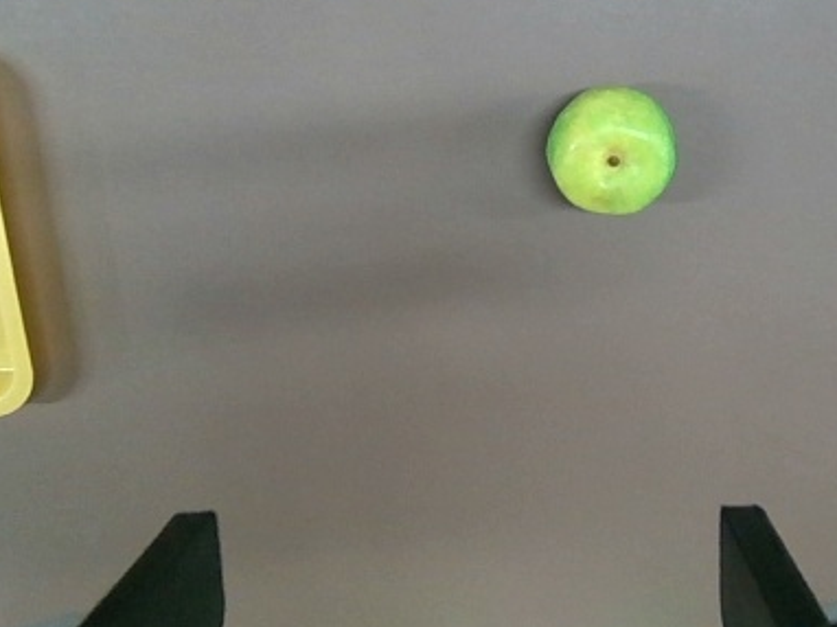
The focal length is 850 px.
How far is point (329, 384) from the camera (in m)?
0.638
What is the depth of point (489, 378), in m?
0.632
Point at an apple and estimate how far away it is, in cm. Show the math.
Pixel: (612, 145)
Edge pixels: (546, 151), (675, 151)
Size in the image = 675 − 546 = 129 px
Physical size ≈ 8.0 cm
Distance = focal length × physical size ÷ size in the image = 850 × 8.0 ÷ 129 = 52.7 cm
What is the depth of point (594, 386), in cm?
63.2
